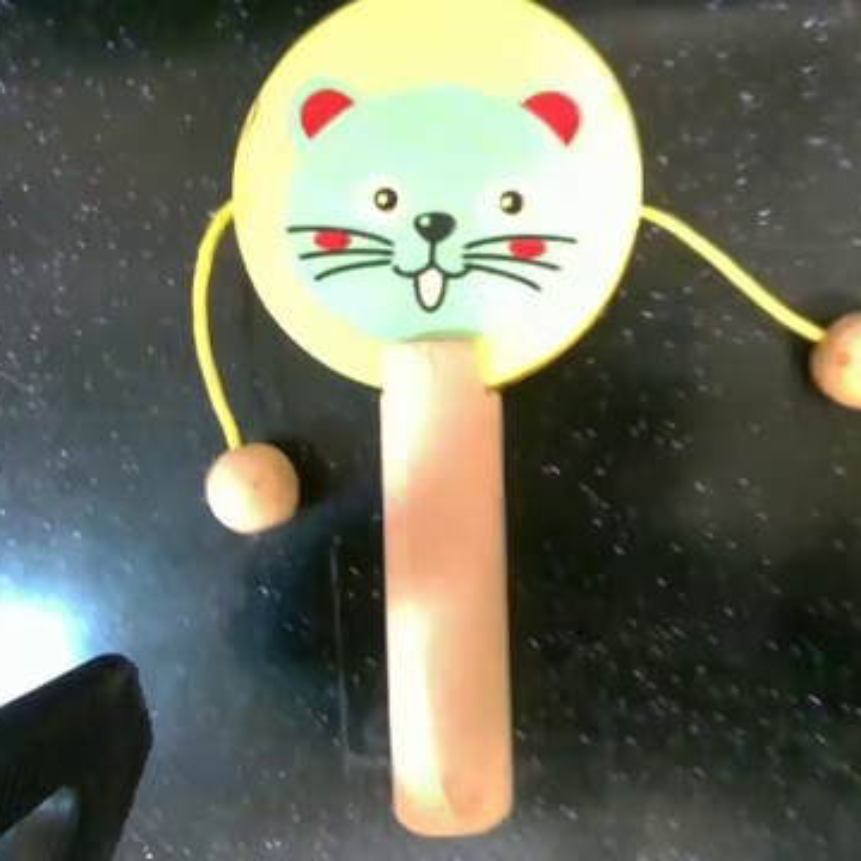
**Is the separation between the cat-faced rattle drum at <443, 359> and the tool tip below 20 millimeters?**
No

